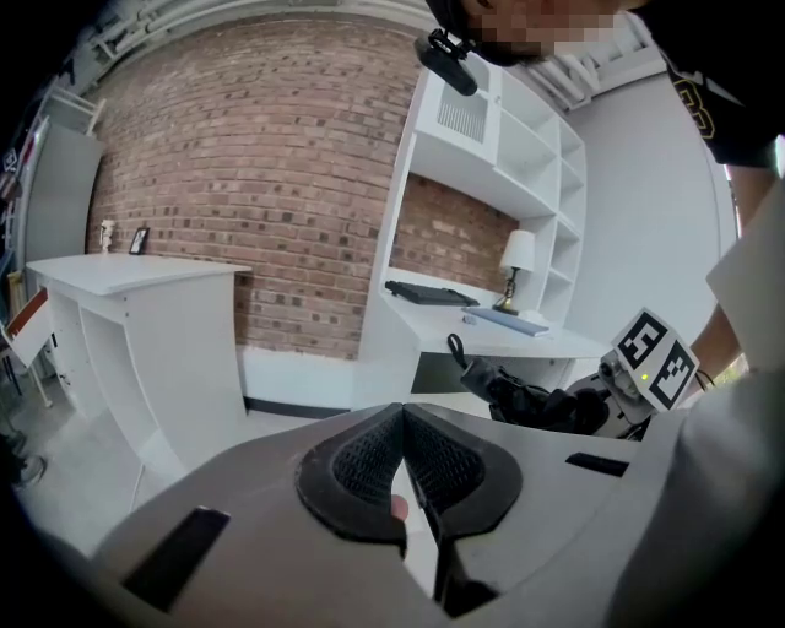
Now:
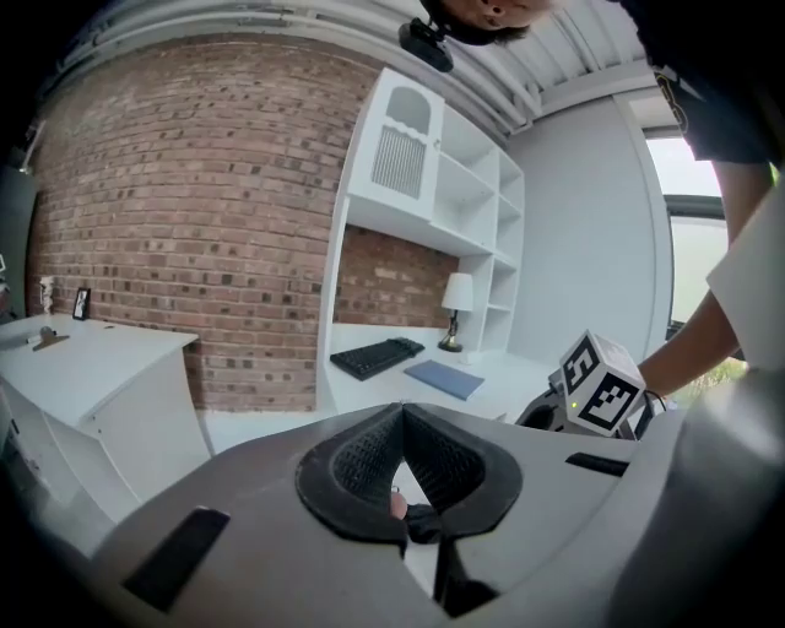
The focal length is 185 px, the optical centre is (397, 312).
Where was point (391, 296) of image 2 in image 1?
[447, 251]
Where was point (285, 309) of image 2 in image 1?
[340, 250]
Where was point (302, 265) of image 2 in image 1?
[361, 209]
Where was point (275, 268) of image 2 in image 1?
[335, 209]
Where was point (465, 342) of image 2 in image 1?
[522, 307]
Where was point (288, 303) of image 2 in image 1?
[345, 245]
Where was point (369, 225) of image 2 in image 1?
[431, 174]
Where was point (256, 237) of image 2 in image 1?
[319, 180]
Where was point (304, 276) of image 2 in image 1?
[363, 220]
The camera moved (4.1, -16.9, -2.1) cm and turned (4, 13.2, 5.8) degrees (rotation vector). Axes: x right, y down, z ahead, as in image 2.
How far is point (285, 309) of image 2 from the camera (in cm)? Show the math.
In image 1: (340, 250)
Lens distortion: too large to triangulate
Depth by eye: about 72.0 cm
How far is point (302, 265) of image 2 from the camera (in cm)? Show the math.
In image 1: (361, 209)
Lens distortion: too large to triangulate
Depth by eye: about 72.5 cm
